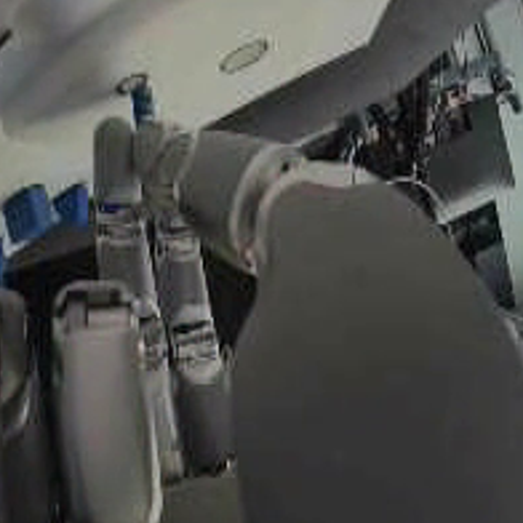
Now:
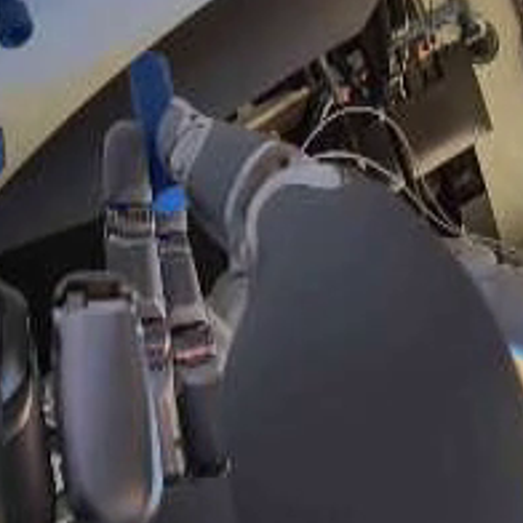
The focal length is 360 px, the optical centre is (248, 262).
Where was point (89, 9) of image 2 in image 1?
[194, 97]
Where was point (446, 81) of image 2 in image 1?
[474, 133]
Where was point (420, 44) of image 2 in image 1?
[451, 92]
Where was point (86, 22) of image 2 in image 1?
[187, 106]
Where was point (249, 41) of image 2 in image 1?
[309, 106]
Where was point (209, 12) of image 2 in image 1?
[286, 89]
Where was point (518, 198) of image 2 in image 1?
out of view
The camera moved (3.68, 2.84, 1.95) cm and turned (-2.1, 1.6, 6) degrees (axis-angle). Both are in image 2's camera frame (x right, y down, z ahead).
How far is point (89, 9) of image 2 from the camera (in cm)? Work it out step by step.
Match in image 1: (194, 97)
Lens distortion: too large to triangulate
Depth: about 14.3 cm
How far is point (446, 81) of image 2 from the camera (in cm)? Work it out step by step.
Match in image 1: (474, 133)
Lens distortion: too large to triangulate
Depth: about 136.1 cm
